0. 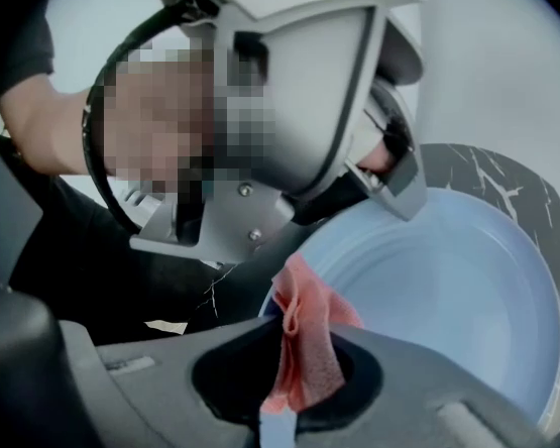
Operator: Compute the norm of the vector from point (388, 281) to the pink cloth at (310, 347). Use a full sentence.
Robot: distance from point (388, 281) to the pink cloth at (310, 347) is roughly 3.4 inches
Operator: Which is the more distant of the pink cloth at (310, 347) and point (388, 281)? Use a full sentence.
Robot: Of the pink cloth at (310, 347) and point (388, 281), the one with the larger depth is point (388, 281).
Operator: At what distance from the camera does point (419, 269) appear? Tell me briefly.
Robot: Point (419, 269) lies at roughly 3.5 inches from the camera.
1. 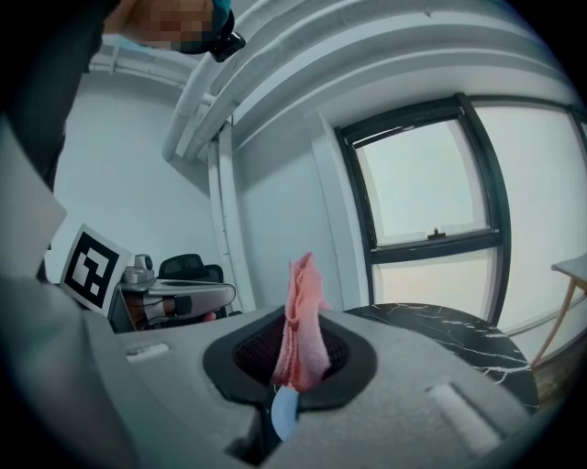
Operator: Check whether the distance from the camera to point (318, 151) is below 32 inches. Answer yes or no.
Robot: yes
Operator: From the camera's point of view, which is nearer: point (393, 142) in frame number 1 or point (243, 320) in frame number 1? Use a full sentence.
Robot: Checking point (393, 142) in frame number 1 against point (243, 320) in frame number 1, the one with less depth is point (243, 320) in frame number 1.
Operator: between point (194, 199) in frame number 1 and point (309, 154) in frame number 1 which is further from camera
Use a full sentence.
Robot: Comparing point (309, 154) in frame number 1 and point (194, 199) in frame number 1, the more distant object is point (194, 199) in frame number 1.
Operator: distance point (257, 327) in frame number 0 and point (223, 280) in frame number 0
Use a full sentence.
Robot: Point (223, 280) in frame number 0 lies at a distance from point (257, 327) in frame number 0 of about 4.6 inches.
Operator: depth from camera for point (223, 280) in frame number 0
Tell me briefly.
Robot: The depth of point (223, 280) in frame number 0 is 6.5 inches.
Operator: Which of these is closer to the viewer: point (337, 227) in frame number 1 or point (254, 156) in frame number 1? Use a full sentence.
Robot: Between point (337, 227) in frame number 1 and point (254, 156) in frame number 1, the lens is nearest to point (337, 227) in frame number 1.
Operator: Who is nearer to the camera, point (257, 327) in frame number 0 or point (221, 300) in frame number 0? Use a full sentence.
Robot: Of point (257, 327) in frame number 0 and point (221, 300) in frame number 0, the camera is closer to point (257, 327) in frame number 0.
